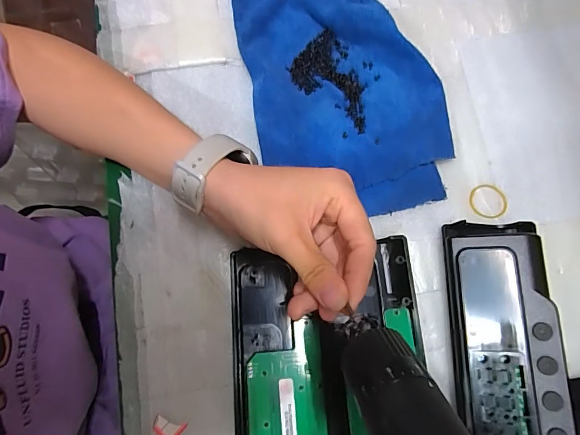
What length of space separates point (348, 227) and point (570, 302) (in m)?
0.213

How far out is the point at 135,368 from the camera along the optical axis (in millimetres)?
291

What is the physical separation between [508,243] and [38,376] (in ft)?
1.097

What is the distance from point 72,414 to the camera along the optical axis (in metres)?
0.268

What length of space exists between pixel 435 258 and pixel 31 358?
298 mm

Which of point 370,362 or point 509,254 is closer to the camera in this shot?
point 370,362

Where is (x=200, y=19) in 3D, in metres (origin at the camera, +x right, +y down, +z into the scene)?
(-0.081, -0.179, 0.349)

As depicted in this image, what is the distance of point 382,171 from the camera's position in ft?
1.048

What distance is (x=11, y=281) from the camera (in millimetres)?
244

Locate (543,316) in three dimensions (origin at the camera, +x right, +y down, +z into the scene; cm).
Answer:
(17.5, 6.8, 26.5)

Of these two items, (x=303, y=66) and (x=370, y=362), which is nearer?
(x=370, y=362)

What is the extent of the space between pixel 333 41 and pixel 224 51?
9.9cm

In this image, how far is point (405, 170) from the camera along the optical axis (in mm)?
316

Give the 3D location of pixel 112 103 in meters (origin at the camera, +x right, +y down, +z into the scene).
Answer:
(-0.125, -0.080, 0.272)

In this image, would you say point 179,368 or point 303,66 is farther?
point 303,66

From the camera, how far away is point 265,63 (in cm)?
33.5

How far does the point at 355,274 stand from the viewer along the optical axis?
0.743 feet

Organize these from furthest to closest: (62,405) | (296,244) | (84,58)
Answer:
1. (84,58)
2. (62,405)
3. (296,244)

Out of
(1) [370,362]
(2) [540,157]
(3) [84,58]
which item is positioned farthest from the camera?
(2) [540,157]

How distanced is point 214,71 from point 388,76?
156mm

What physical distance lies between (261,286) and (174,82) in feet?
0.649

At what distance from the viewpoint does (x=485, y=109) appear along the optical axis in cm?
34.2

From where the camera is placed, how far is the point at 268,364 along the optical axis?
279mm
